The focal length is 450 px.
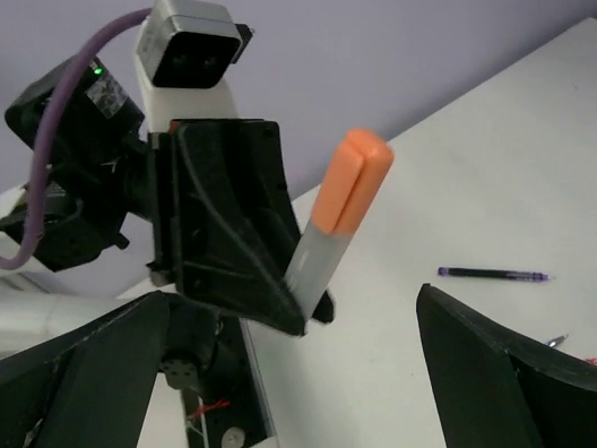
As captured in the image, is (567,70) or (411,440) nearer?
(411,440)

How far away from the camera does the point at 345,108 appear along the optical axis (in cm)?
71.0

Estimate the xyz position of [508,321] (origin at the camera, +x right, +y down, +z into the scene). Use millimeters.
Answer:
(211, 99, 441)

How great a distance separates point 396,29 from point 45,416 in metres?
0.688

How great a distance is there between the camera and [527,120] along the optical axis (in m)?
0.617

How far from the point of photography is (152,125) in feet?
0.797

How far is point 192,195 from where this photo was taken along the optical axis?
237mm

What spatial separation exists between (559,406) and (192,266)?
20.2 cm

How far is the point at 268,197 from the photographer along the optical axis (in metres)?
0.252

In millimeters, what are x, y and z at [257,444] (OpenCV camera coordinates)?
(-45, 239, 476)

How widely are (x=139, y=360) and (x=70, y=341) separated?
0.093 ft

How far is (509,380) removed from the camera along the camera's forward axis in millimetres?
80

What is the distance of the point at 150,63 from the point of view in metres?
0.233

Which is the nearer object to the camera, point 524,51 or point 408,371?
point 408,371

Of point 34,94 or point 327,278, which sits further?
point 34,94

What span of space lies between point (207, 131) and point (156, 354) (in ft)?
0.431

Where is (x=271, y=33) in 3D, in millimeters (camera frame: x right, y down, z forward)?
(-36, -261, 620)

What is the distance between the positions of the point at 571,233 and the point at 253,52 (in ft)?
1.514

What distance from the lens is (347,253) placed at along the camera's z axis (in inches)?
23.85

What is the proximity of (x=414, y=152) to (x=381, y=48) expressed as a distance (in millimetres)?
162

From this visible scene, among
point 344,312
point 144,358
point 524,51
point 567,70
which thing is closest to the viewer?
point 144,358

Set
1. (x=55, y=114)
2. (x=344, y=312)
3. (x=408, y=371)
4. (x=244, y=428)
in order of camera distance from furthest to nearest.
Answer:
(x=344, y=312), (x=244, y=428), (x=408, y=371), (x=55, y=114)

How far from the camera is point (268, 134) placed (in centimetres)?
26.4
